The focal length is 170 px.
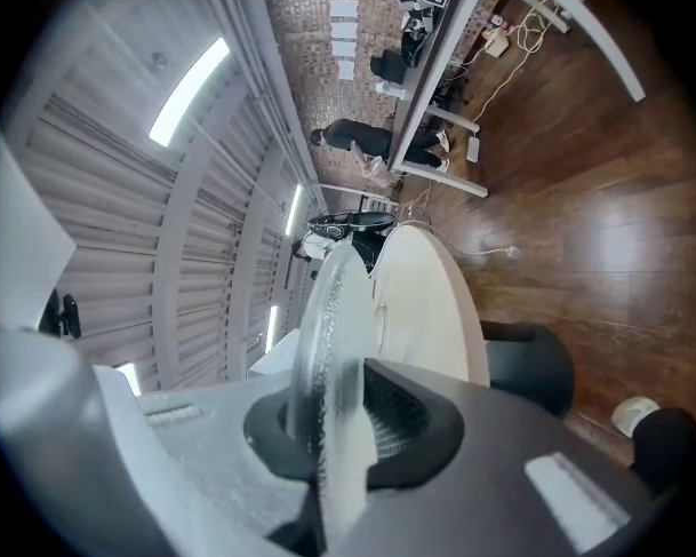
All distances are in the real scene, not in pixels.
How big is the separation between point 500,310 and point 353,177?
4331 millimetres

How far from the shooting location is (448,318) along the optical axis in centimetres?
15.7

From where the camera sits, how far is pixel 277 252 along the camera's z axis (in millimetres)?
4350

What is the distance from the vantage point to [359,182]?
4171mm

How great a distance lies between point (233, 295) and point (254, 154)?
247.8cm

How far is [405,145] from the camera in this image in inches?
28.02

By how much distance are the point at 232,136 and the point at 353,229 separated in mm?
2344

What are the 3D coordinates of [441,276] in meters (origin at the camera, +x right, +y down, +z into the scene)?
(0.110, -0.002, 0.186)

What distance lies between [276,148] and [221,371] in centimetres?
430.3

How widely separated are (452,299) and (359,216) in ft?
4.952

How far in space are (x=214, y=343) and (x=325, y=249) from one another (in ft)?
8.559

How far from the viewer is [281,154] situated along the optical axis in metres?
2.726

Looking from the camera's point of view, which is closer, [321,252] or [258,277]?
[321,252]

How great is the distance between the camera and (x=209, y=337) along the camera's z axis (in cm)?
232.4

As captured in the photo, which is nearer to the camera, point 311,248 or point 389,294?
point 389,294

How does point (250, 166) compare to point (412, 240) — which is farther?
point (250, 166)

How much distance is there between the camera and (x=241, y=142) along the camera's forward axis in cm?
201.8

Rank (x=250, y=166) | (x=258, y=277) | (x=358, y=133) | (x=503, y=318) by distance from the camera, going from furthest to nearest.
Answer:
(x=258, y=277) > (x=250, y=166) > (x=358, y=133) > (x=503, y=318)

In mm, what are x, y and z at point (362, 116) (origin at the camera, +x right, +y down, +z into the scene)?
(200, -2599, 2134)

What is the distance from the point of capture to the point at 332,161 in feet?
11.566

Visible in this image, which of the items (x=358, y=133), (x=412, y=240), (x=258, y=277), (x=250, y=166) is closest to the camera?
(x=412, y=240)

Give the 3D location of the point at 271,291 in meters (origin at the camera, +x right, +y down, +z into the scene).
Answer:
(-2.064, 0.341, 4.460)

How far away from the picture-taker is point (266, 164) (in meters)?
2.707
